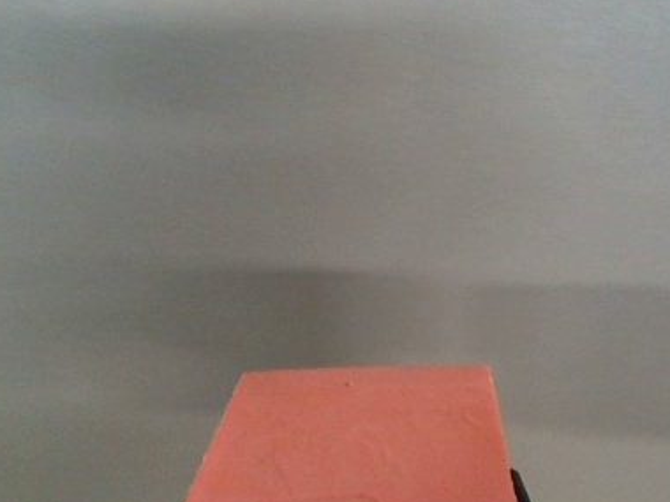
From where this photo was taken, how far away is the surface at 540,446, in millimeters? 276
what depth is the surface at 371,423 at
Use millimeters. 144
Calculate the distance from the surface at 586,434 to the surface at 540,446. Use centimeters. 1.9
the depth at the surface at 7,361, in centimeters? 30.5
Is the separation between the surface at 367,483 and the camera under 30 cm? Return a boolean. true
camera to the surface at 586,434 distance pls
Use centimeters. 27.0
